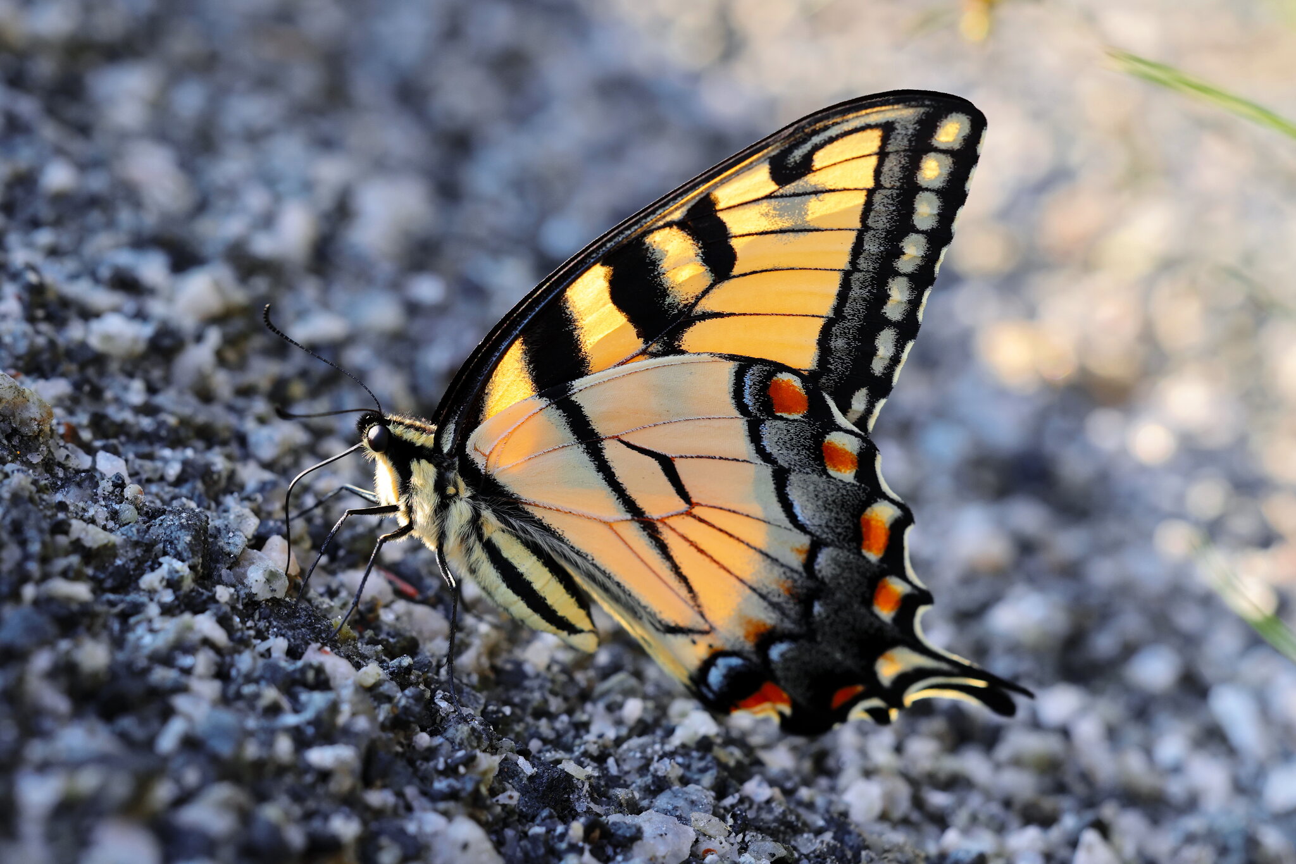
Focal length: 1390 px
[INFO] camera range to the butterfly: 5 inches
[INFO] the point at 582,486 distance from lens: 5 inches
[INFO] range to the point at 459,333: 6 inches
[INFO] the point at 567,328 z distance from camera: 5 inches
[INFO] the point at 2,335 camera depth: 5 inches
